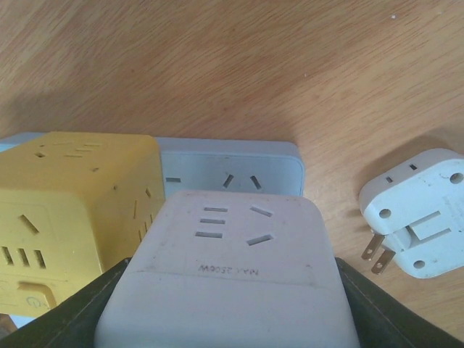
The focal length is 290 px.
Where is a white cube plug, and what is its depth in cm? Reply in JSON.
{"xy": [232, 268], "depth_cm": 7.1}
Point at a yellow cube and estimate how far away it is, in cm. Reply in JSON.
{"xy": [69, 199], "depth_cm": 8.5}
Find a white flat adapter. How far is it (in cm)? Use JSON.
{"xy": [421, 217], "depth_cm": 14.7}
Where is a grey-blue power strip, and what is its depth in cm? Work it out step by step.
Pixel: (235, 163)
Opposite edges: (163, 167), (304, 165)
Size in pixels = √((304 − 163)² + (167 − 165)²) = 141 px
Actual size ≈ 6.9 cm
Distance = focal length × actual size ÷ size in pixels = 290 × 6.9 ÷ 141 = 14.2 cm
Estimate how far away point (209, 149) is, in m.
0.141
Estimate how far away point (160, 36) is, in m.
0.144
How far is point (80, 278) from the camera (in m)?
0.098
